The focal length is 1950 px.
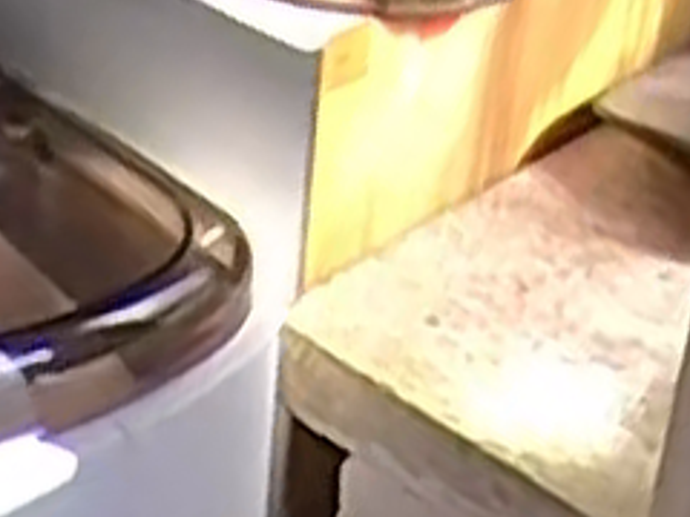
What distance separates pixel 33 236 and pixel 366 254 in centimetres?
12.4

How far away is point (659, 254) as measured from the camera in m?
0.753

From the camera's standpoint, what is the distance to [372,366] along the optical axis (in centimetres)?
66.9

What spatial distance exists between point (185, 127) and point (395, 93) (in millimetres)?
80

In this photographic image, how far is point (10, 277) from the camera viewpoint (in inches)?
26.23

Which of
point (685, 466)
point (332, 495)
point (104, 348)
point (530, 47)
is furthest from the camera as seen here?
point (530, 47)

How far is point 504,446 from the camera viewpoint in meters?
0.645

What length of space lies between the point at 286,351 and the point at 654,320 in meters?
0.133

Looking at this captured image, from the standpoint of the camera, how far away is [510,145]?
0.792m

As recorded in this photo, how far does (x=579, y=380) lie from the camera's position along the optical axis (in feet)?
2.241

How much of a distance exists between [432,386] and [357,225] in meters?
0.078

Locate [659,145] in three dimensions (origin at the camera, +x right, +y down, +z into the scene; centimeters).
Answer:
(12.5, -4.5, 77.4)

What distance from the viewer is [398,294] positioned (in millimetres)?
702

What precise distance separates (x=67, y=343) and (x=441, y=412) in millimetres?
127

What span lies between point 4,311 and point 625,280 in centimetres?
23.0

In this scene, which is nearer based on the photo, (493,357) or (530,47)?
(493,357)

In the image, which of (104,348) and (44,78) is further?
(44,78)

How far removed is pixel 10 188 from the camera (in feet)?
2.259

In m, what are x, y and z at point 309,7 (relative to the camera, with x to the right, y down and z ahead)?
(-0.012, -0.085, 0.658)

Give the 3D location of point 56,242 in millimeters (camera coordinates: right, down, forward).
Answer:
(-106, -6, 709)

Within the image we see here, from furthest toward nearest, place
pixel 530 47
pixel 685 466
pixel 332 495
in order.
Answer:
1. pixel 530 47
2. pixel 332 495
3. pixel 685 466

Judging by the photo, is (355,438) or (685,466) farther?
(355,438)

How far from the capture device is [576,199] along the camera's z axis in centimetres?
77.1
